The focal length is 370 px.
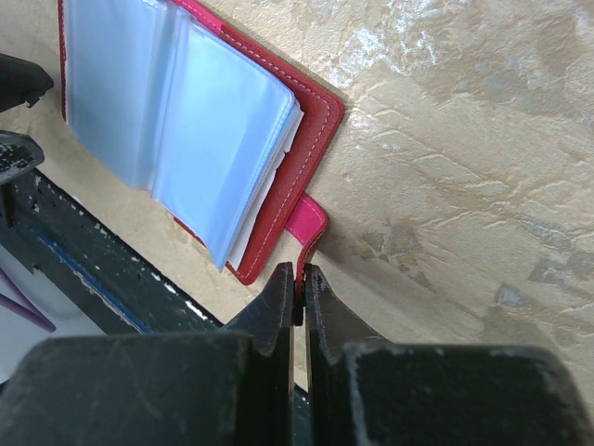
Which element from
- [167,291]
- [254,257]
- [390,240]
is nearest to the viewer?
[390,240]

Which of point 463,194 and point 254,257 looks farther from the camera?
point 254,257

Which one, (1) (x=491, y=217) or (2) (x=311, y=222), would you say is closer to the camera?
(1) (x=491, y=217)

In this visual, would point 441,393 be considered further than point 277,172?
No

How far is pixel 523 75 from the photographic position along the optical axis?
0.099 m

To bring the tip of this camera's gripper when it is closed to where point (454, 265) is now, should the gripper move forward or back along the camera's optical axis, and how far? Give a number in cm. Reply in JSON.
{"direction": "back", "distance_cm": 1.8}

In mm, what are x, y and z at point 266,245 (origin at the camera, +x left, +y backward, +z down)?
(17, -168, 8)

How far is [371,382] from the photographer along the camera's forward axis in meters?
0.031

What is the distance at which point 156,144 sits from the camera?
0.174m

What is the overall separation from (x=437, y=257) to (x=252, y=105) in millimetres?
88

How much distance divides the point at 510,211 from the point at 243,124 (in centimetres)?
9.8

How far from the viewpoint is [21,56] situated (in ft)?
0.737

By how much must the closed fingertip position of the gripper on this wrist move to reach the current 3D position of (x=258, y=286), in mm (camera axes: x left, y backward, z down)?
(23, -44, 13)

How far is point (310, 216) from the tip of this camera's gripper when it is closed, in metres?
0.024

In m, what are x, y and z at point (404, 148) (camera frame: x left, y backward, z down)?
(-0.034, -0.125, -0.027)

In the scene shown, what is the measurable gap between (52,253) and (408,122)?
12.29 inches

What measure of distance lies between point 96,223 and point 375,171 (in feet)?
0.701

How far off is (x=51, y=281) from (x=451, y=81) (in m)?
0.365

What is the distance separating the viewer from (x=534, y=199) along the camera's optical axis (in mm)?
110

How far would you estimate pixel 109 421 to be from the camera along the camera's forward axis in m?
0.029

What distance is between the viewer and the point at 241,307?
20.8 centimetres

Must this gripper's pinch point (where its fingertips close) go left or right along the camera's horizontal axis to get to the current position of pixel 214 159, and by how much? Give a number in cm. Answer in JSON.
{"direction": "left", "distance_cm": 3.7}

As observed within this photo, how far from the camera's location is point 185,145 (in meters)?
0.163

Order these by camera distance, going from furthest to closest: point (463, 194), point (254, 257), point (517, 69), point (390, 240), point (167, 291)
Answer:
point (167, 291) > point (254, 257) > point (390, 240) > point (463, 194) > point (517, 69)

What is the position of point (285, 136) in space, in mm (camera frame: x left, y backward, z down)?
(7, -133, -34)

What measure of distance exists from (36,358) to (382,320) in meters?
0.142

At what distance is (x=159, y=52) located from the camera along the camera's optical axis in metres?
0.150
